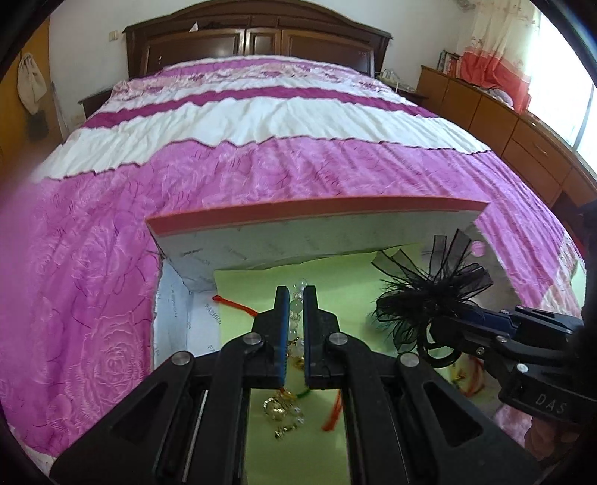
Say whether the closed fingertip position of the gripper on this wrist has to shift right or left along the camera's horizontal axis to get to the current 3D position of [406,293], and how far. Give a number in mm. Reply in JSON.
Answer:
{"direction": "right", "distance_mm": 74}

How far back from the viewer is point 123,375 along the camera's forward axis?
0.349 feet

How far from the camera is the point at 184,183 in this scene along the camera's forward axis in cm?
24.5

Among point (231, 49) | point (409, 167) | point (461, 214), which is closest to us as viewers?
point (461, 214)

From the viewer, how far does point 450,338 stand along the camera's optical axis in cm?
10.1

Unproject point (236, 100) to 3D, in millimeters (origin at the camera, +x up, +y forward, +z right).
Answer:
(357, 503, -150)

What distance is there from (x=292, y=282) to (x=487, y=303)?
20.1 cm

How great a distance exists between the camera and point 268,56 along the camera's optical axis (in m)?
1.08

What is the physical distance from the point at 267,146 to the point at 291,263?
225mm

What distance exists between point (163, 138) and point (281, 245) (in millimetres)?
352

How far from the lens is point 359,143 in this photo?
381 millimetres

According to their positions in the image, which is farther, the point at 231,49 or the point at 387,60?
the point at 387,60

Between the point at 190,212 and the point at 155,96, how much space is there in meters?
0.86

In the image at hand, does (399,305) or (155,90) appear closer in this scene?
(399,305)

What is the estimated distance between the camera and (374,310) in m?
0.17

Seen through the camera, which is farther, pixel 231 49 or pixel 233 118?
pixel 231 49

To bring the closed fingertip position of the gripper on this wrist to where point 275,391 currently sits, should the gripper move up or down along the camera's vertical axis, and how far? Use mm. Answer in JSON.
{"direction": "down", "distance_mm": 63}

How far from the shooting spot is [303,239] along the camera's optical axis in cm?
15.1

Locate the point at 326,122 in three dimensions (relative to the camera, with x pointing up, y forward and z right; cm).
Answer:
(24.6, 44.1, 6.7)

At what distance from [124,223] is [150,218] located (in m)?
0.14

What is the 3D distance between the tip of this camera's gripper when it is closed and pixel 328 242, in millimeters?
50

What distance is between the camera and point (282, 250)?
0.16 meters

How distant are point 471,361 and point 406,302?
108 mm

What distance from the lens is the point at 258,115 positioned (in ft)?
1.39

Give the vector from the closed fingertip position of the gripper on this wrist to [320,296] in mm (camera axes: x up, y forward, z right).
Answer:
(-11, 46, 21)

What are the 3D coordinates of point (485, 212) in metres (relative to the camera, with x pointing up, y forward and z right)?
(0.045, 0.294, 0.330)

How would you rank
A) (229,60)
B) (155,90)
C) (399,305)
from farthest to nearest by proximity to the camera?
(229,60)
(155,90)
(399,305)
